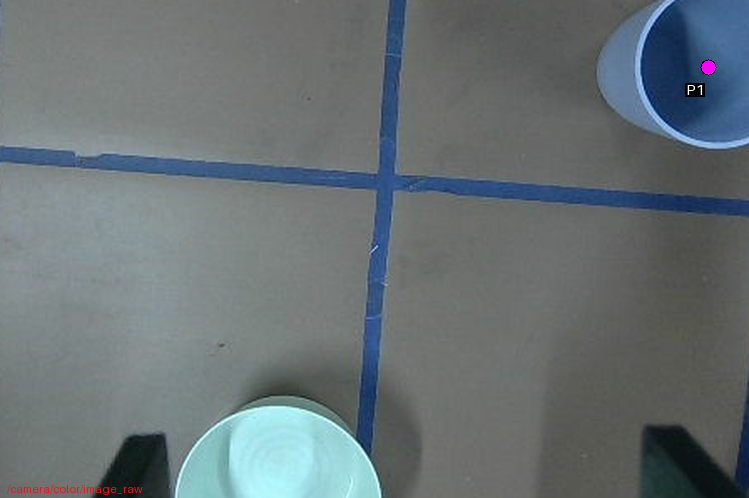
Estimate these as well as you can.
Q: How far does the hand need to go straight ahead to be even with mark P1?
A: 11.3 inches
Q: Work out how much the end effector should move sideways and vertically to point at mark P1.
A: 7.6 inches right / 3.2 inches up
